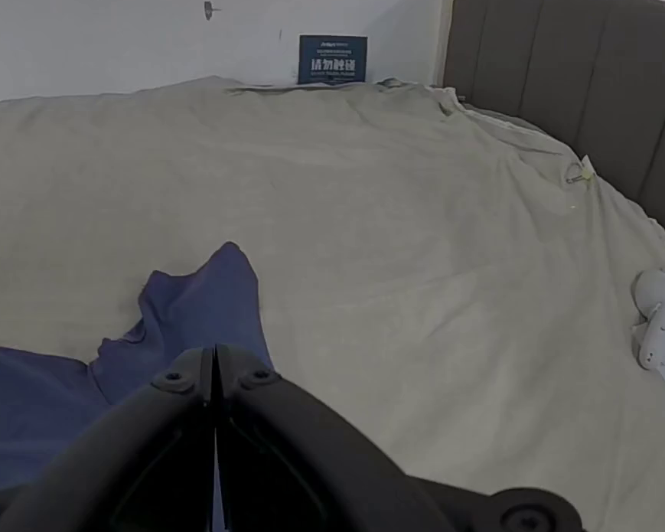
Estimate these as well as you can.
Question: Work out how far the spot at pixel <546, 161> is from the camera's viewpoint. I need it in inches. Format: JSON
Answer: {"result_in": 24.6}

Question: Quick check: how far is the spot at pixel <184, 259> from the spot at pixel <595, 75>? I need it in inches. Format: JSON
Answer: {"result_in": 25.2}

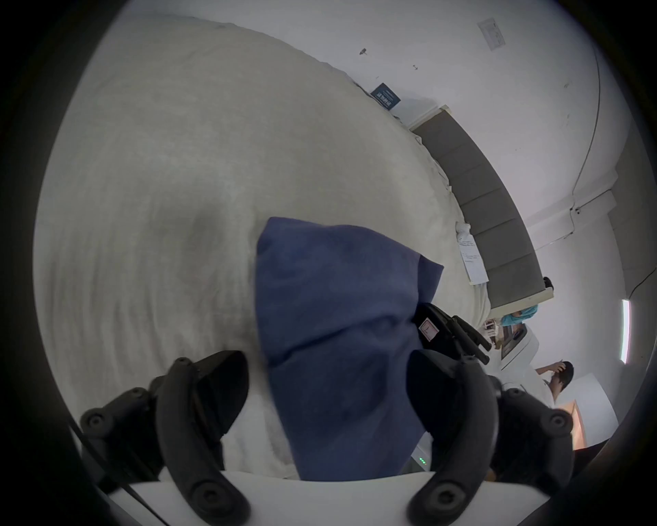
Question: Work out how far the spot at pixel <277, 138> is from the camera's viewpoint. I need it in inches. Format: JSON
Answer: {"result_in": 6.7}

Question: Quick check: how far is the spot at pixel <345, 192> from the spot at pixel <373, 210>? I need it in inches. Format: JSON
Answer: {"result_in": 2.1}

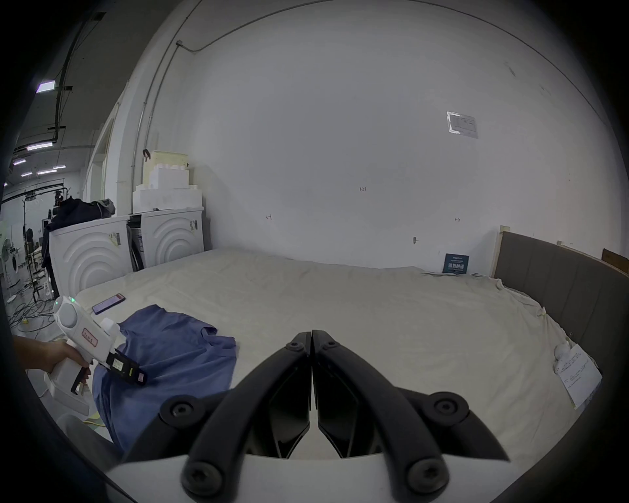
Question: Work out how far the spot at pixel <230, 134> is from the camera's viewpoint. I need it in inches. Format: JSON
Answer: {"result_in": 49.2}

Question: Quick check: how far is the spot at pixel <207, 217> from the spot at pixel <266, 183>? I need it in inches. Format: JSON
Answer: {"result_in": 27.6}

